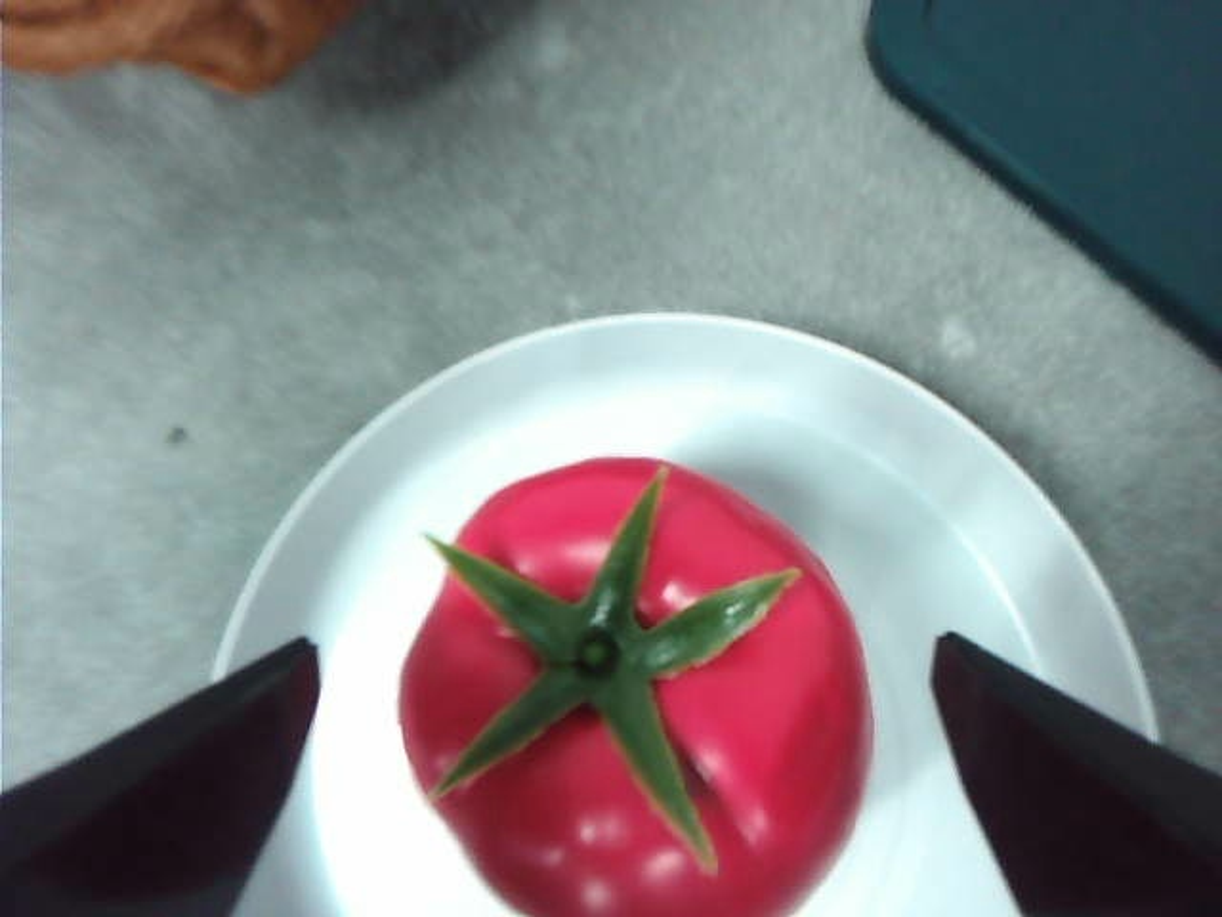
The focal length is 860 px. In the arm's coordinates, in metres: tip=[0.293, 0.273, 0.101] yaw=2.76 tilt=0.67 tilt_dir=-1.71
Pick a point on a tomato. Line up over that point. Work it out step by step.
Tomato: at (640, 688)
Going straight down, the gripper lands at: (633, 662)
Error right in the image ≈ 0.001 m
Error up in the image ≈ -0.004 m
Image right, in the arm's axes = (cos(yaw), sin(yaw)) = (cos(2.76), sin(2.76)) = (-0.928, 0.372)
Image up, in the arm's axes = (-sin(yaw), cos(yaw)) = (-0.372, -0.928)
Move = error right × image right + error up × image up = 0.001 × (-0.928, 0.372) + (-0.004) × (-0.372, -0.928) = (0.001, 0.004) m
New position = tip + move = (0.293, 0.273) + (0.001, 0.004) = (0.294, 0.277) m
Distance to move = √(0.001² + 0.004²) = 0.004 m
Lined up already (within 0.02 m)? 0.004 < 0.02, so yes
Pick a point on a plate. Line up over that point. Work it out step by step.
Plate: at (957, 497)
Going straight down, the gripper lands at: (633, 662)
Error right in the image ≈ 0.058 m
Error up in the image ≈ 0.036 m
Image right, in the arm's axes = (cos(yaw), sin(yaw)) = (cos(2.76), sin(2.76)) = (-0.928, 0.372)
Image up, in the arm's axes = (-sin(yaw), cos(yaw)) = (-0.372, -0.928)
Move = error right × image right + error up × image up = 0.058 × (-0.928, 0.372) + 0.036 × (-0.372, -0.928) = (-0.067, -0.012) m
New position = tip + move = (0.293, 0.273) + (-0.067, -0.012) = (0.226, 0.261) m
Distance to move = √((-0.067)² + (-0.012)²) = 0.068 m
Lined up already (within 0.02 m)? 0.068 ≥ 0.02, so no
